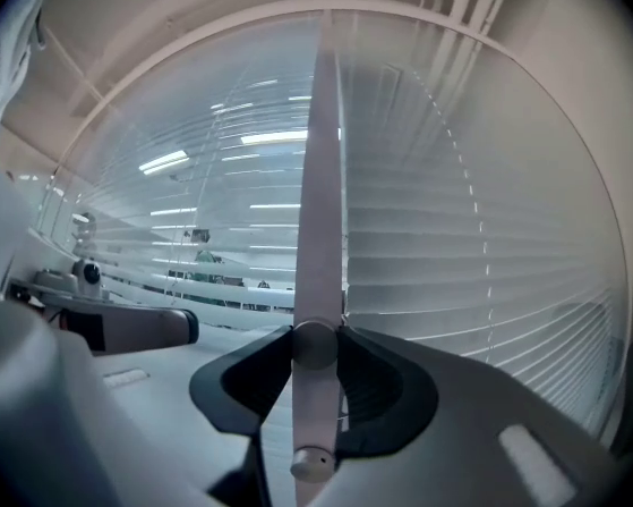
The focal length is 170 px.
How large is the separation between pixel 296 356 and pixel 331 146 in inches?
6.27

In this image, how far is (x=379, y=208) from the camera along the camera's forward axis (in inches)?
5.99

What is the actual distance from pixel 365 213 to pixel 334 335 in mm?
106

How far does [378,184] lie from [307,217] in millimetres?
89

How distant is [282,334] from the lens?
0.319 feet

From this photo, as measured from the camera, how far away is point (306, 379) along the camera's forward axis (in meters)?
0.103

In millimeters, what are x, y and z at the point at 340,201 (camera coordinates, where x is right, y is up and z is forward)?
(17, 38, 120)

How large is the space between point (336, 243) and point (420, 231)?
90 millimetres

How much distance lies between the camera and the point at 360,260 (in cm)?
14.4

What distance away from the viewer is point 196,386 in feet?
0.135

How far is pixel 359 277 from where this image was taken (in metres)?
0.141

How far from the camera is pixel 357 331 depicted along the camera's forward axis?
0.096m

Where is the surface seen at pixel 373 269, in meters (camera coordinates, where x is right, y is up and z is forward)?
(0.048, -0.014, 0.142)

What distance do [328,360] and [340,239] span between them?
81 mm

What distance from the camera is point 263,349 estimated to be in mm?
78

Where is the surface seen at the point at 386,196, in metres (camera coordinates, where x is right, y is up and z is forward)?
(0.069, 0.055, 0.154)

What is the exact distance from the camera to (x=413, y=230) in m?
0.146
